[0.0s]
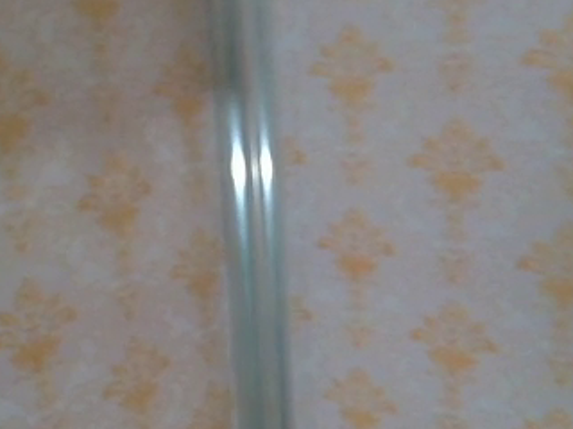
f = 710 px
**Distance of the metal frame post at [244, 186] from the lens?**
51.2 cm

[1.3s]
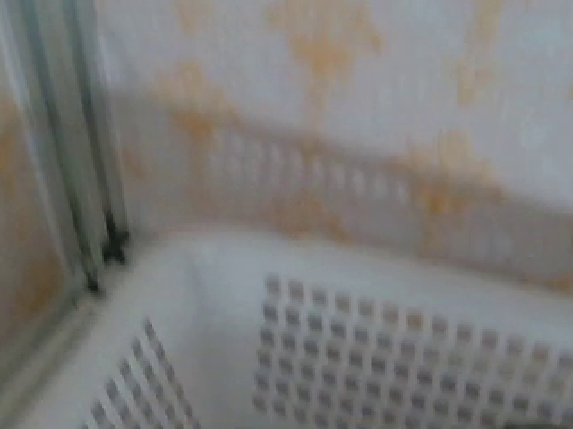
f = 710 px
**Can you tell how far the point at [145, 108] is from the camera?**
41.3 cm

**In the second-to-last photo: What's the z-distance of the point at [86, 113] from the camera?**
40.6 cm

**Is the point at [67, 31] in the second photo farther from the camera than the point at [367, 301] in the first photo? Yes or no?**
no

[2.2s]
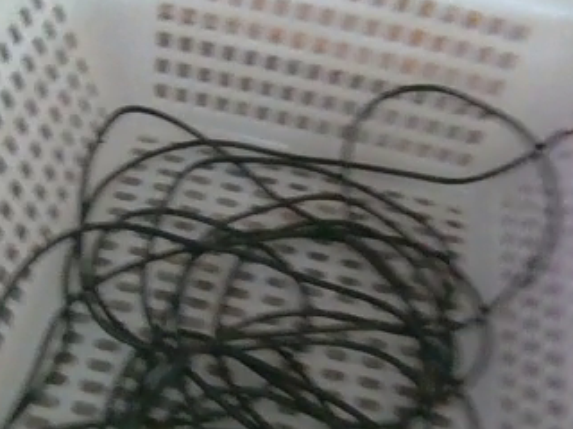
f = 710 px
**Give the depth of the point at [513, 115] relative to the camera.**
33.3 cm

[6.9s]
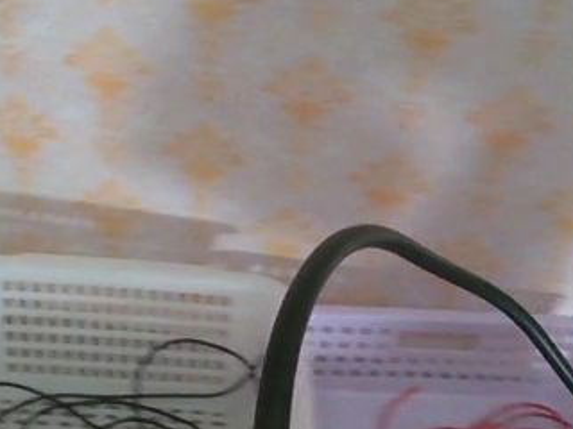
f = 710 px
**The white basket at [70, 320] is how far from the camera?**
50.8 cm

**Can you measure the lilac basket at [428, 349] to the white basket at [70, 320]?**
27.3 cm

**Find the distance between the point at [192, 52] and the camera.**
49.1 cm

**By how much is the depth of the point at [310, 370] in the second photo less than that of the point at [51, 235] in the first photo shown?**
6.8 cm

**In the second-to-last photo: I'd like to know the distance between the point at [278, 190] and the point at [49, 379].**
13.9 cm

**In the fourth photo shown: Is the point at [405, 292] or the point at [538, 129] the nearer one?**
the point at [538, 129]

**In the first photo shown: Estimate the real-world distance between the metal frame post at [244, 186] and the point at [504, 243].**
18.4 cm

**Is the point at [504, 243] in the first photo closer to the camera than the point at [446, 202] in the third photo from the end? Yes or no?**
no

